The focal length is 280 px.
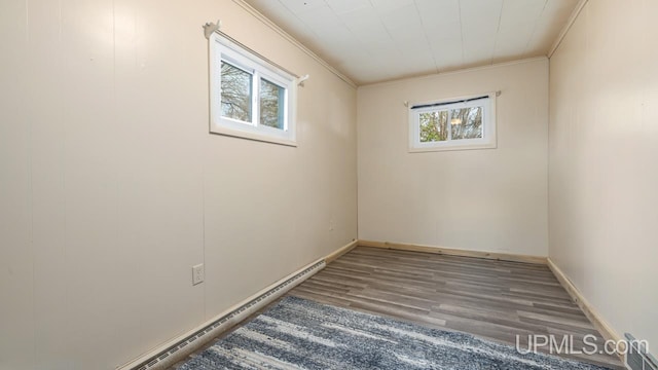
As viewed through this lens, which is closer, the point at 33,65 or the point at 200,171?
the point at 33,65

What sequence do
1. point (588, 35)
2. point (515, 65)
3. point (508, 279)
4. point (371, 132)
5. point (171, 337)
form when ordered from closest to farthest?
point (171, 337)
point (588, 35)
point (508, 279)
point (515, 65)
point (371, 132)

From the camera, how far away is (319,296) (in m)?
2.43

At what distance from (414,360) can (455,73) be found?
3356 mm

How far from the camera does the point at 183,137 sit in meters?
1.68

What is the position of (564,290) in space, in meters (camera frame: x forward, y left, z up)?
(2.44, -2.04, -0.91)

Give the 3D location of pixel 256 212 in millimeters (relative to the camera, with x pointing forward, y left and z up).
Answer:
(2264, 580, -218)

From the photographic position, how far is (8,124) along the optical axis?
1036mm

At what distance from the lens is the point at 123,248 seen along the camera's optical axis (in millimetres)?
1385

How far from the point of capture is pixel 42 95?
3.68 feet

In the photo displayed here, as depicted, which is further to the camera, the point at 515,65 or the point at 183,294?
the point at 515,65

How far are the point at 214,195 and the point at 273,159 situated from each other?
2.32 feet

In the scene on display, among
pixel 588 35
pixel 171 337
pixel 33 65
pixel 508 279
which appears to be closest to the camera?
pixel 33 65

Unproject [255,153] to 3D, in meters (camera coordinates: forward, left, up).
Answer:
(2.26, 0.59, 0.25)

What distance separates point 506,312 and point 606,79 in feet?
5.48

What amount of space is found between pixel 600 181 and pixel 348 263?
7.76ft

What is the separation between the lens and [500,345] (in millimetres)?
1669

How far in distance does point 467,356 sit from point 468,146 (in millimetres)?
2639

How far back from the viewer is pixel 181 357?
1590mm

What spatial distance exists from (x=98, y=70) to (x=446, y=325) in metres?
2.45

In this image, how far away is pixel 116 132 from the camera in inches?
53.5

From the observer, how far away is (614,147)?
64.7 inches

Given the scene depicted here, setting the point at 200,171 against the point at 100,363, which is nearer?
the point at 100,363
